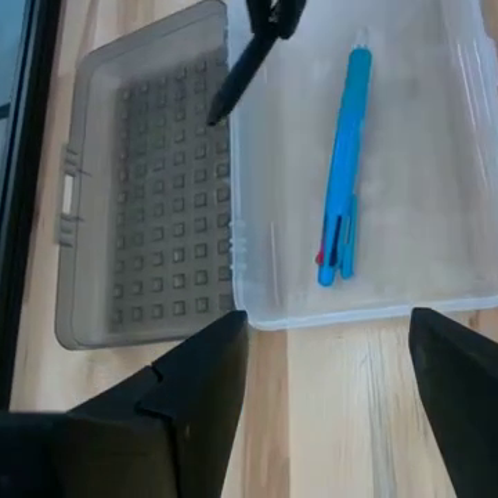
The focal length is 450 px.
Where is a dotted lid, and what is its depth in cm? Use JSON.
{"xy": [144, 208], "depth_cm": 30.8}
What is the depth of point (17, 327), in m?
0.34
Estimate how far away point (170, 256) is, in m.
0.29
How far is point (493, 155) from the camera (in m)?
0.22
